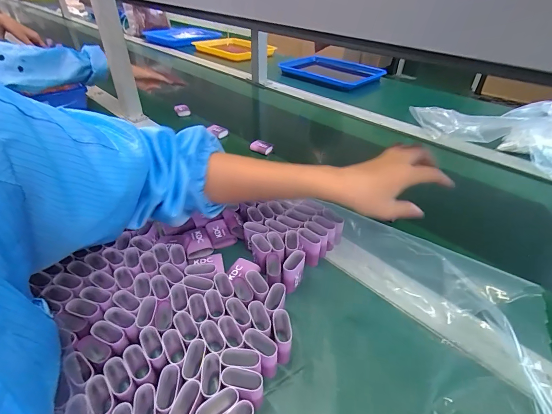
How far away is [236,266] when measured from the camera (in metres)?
0.378

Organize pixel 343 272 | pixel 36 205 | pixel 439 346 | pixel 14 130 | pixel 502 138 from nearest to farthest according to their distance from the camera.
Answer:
pixel 14 130, pixel 36 205, pixel 439 346, pixel 343 272, pixel 502 138

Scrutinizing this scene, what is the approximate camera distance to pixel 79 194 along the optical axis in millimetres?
251

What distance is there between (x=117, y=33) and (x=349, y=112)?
59.8cm

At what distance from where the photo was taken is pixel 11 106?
0.203 metres

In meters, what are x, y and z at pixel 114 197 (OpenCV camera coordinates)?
(-0.146, -0.008, 0.278)

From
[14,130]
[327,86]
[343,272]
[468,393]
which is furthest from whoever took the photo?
[327,86]

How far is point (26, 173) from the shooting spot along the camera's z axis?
0.213 metres

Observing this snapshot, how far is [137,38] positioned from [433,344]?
187.1cm

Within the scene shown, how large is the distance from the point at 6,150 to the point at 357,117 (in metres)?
0.775

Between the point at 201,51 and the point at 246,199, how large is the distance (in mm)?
1273

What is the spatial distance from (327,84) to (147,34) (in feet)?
3.665

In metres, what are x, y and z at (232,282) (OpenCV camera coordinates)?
(-0.047, 0.081, 0.331)

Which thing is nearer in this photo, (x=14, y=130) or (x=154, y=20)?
(x=14, y=130)

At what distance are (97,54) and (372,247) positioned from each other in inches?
30.52

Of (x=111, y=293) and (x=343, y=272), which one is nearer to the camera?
(x=111, y=293)

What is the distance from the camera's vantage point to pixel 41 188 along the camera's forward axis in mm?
225

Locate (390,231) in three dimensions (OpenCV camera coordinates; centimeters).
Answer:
(14.7, 3.2, 39.4)

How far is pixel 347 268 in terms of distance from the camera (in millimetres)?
398

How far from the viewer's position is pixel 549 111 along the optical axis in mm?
643

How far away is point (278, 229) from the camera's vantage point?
39.4 cm

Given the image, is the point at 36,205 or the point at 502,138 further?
the point at 502,138

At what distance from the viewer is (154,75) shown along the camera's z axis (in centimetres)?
78.8
